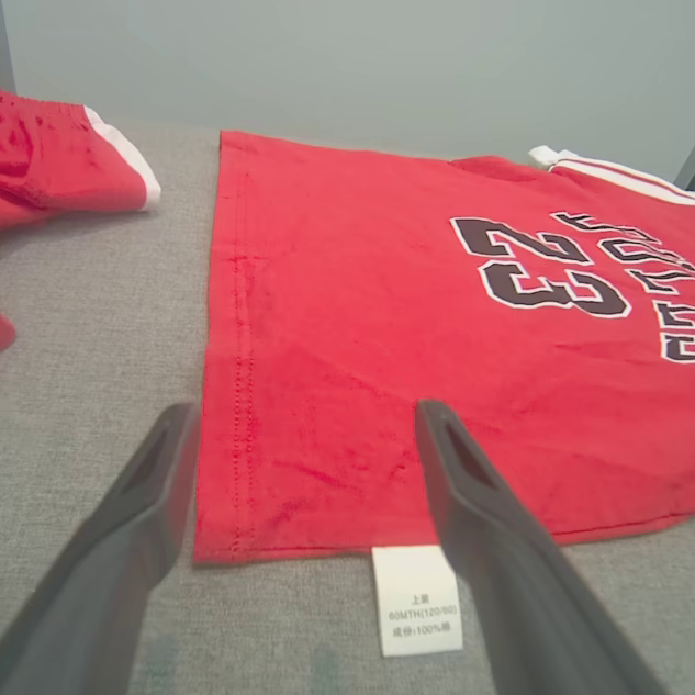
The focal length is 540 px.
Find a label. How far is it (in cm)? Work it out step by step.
Position in the image: (416, 583)
Edges: (413, 547), (423, 653)
Apparent span = sqrt((423 - 413)**2 + (653 - 547)**2) = 106 px
Actual span ~ 3.0 cm
Depth = focal length * actual span / apparent span = 540 * 3.0 / 106 = 15.3 cm
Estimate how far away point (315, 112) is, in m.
0.707
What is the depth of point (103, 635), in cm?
6.6
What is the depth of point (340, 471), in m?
0.181
